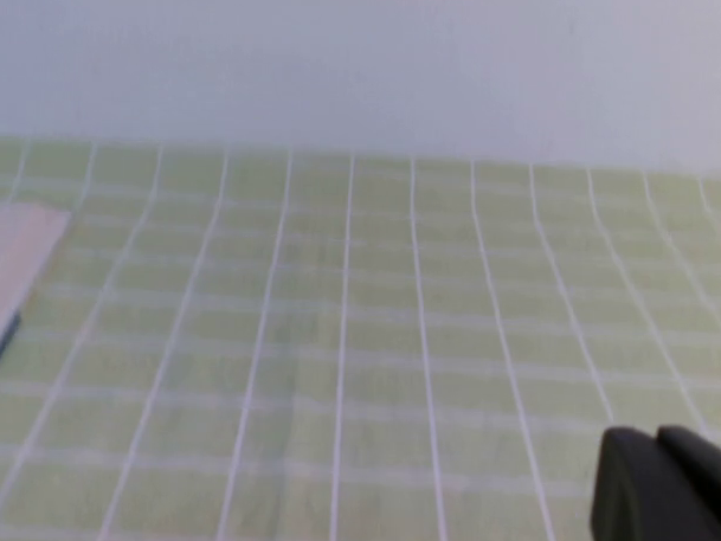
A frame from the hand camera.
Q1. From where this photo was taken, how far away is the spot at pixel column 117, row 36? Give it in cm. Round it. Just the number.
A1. 54

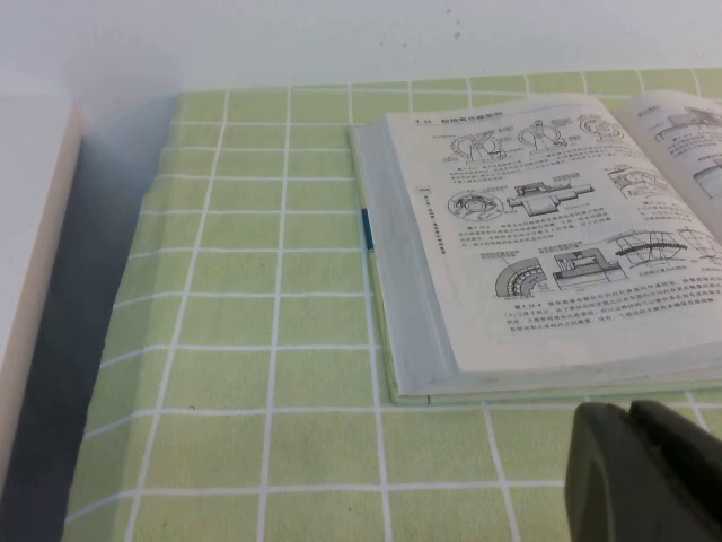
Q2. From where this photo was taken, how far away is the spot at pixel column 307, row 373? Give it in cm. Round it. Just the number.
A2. 33

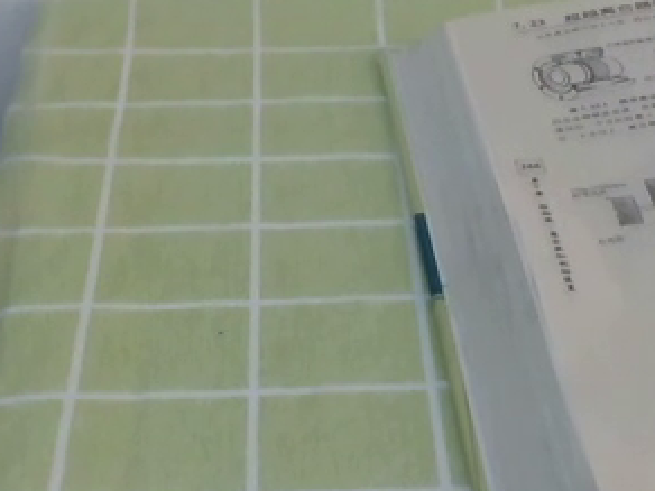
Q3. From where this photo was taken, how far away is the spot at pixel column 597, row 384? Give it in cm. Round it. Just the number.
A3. 35

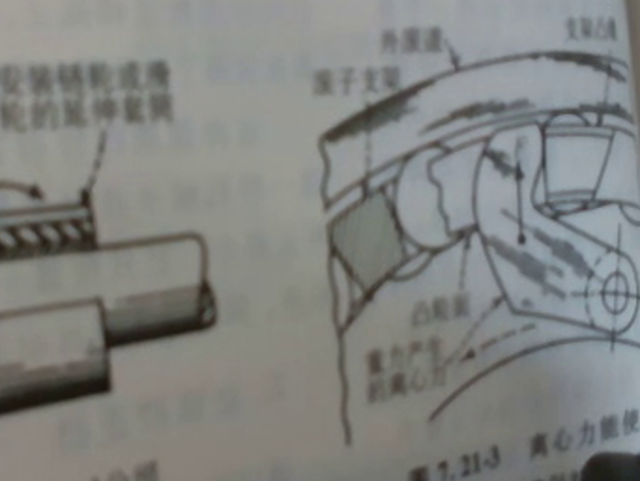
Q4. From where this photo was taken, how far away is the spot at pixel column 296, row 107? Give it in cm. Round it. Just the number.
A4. 12

